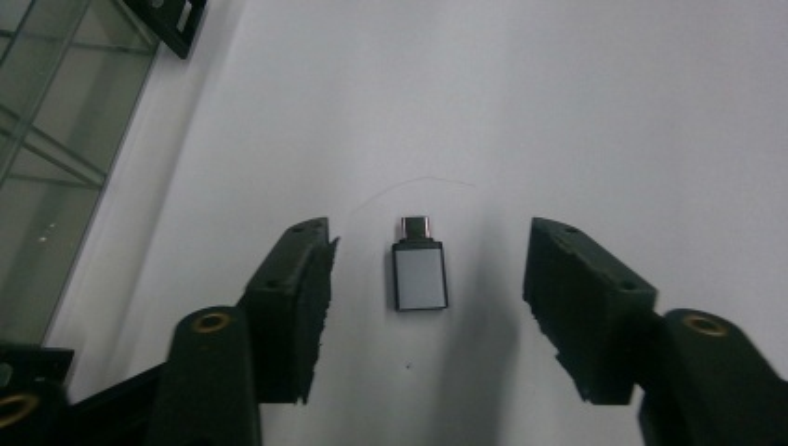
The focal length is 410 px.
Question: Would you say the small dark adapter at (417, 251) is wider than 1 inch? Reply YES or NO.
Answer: NO

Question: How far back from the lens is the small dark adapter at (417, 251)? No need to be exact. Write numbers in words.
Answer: Four inches

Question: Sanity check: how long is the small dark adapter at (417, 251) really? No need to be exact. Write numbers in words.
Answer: One inch

